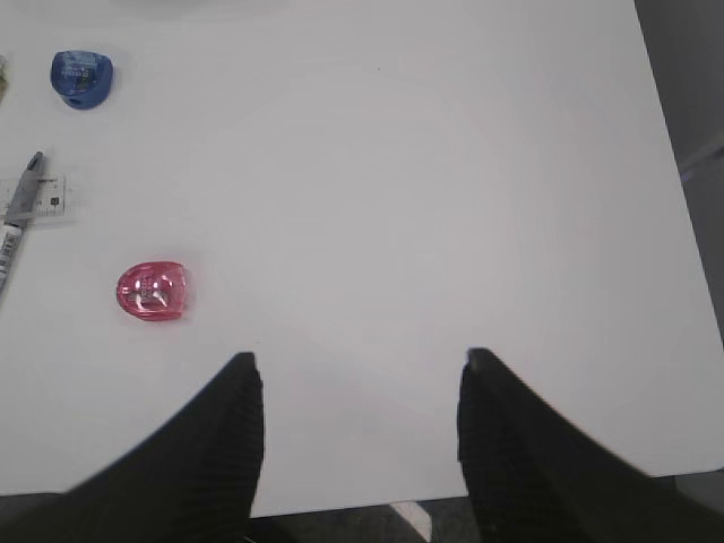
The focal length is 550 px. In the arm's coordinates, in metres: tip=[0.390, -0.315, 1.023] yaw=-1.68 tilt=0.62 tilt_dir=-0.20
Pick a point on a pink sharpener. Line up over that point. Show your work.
Pink sharpener: at (153, 292)
Spot straight below the gripper: (326, 360)
Error right in the picture ≈ -0.110 m
Error up in the picture ≈ 0.044 m
Picture right, in the arm's axes = (cos(yaw), sin(yaw)) = (cos(-1.68), sin(-1.68)) = (-0.109, -0.994)
Picture up, in the arm's axes = (-sin(yaw), cos(yaw)) = (0.994, -0.109)
Move = error right × picture right + error up × picture up = -0.110 × (-0.109, -0.994) + 0.044 × (0.994, -0.109) = (0.056, 0.105) m
New position = tip + move = (0.390, -0.315) + (0.056, 0.105) = (0.446, -0.210) m
Length of the move = √(0.056² + 0.105²) = 0.119 m
Lined up to begin with (within 0.02 m)? 0.119 ≥ 0.02, so no
